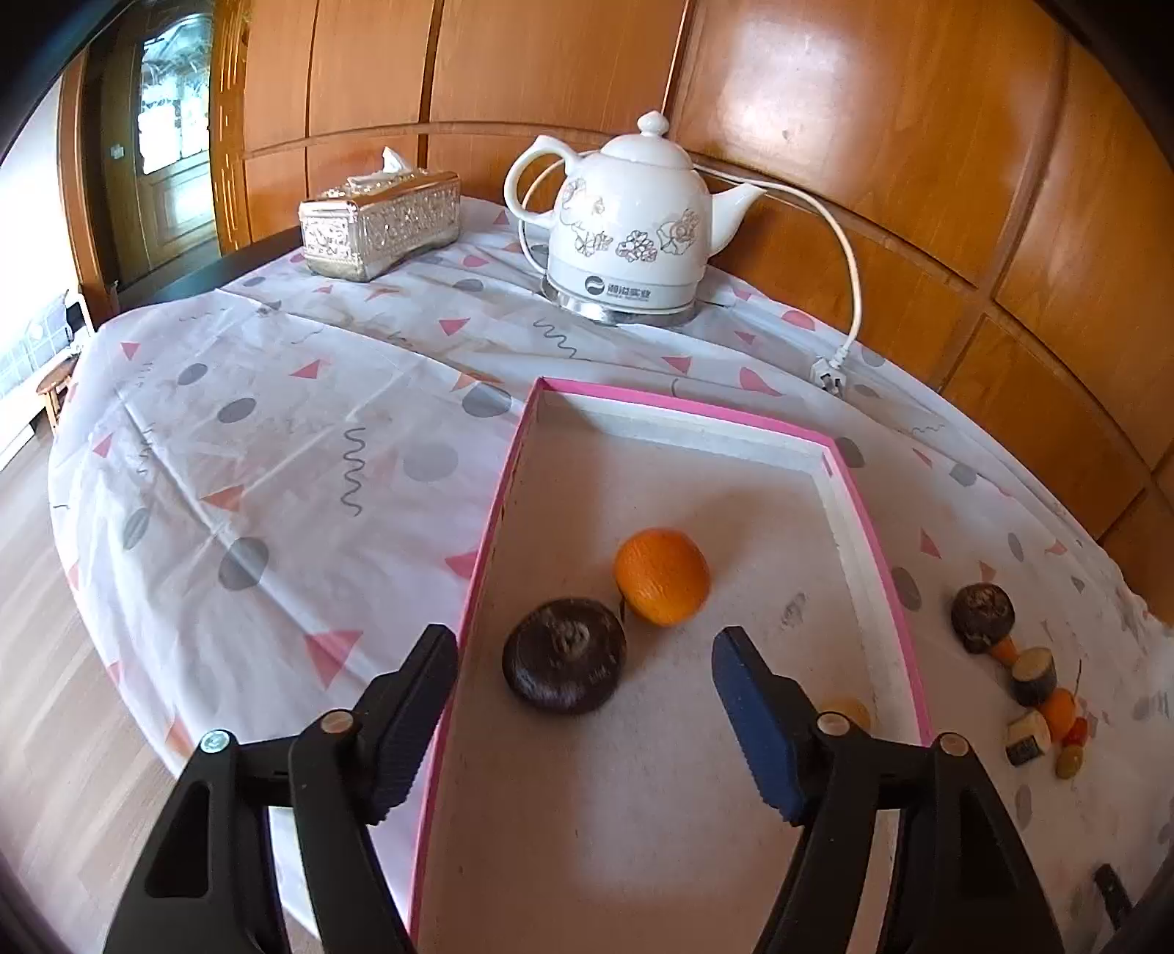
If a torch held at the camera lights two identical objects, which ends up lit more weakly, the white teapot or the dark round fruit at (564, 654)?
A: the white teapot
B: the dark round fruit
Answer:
A
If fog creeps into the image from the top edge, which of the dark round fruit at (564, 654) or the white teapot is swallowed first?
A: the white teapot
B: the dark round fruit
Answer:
A
